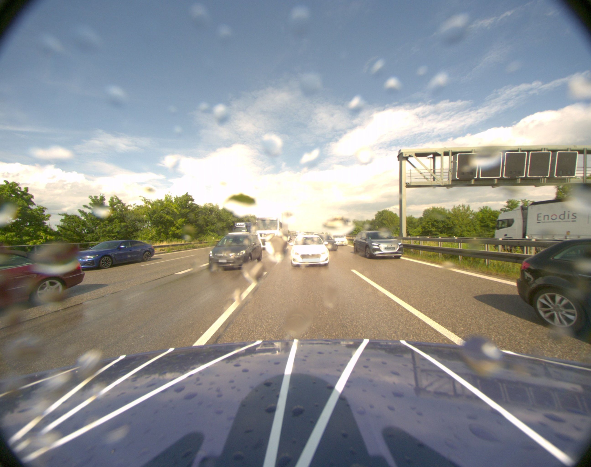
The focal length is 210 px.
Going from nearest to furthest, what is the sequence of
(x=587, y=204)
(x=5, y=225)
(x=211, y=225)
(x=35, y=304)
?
(x=35, y=304) → (x=587, y=204) → (x=5, y=225) → (x=211, y=225)

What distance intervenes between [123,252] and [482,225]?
55.1 m

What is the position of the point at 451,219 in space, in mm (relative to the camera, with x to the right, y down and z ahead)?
(34860, -3658, 46609)

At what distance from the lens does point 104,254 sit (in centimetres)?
1074

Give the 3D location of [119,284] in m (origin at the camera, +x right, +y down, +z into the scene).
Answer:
(-6.52, 1.77, 7.62)

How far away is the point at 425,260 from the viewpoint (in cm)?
1099

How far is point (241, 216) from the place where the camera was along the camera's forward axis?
2227 inches

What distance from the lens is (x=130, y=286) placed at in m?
7.24

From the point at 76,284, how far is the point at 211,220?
43.7 meters

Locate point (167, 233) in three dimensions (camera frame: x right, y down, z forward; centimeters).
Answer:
(-1980, -30, 3183)

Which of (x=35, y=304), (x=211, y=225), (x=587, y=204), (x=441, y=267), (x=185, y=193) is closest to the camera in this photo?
(x=35, y=304)

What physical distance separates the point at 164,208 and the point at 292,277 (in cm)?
2903

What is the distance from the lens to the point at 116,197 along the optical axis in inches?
1175

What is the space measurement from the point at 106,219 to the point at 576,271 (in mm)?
32792

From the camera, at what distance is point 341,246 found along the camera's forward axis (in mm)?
23655

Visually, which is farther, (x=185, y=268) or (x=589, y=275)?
(x=185, y=268)

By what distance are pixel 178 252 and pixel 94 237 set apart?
9.77 meters

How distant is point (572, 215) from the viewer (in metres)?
14.2

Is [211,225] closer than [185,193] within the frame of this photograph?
No

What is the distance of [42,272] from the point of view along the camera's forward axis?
4.99m

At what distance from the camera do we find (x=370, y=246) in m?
11.8

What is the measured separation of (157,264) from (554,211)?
28361mm

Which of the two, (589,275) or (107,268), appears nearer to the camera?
(589,275)
